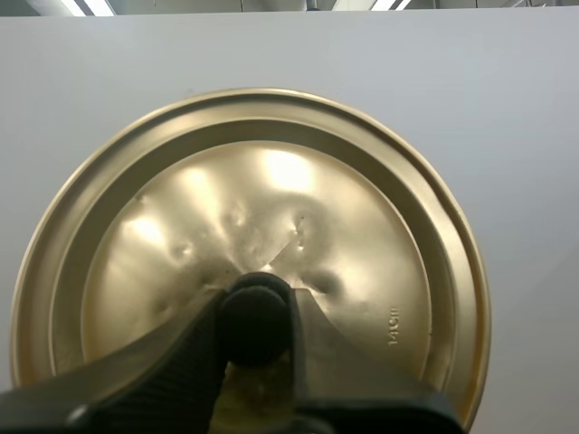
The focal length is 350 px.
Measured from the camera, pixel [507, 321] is 48.6 cm away.
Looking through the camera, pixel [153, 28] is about 38.1 cm away.
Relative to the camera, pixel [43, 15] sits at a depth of 36.9 cm.
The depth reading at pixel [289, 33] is 39.7 cm.
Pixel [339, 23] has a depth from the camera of 40.4 cm.
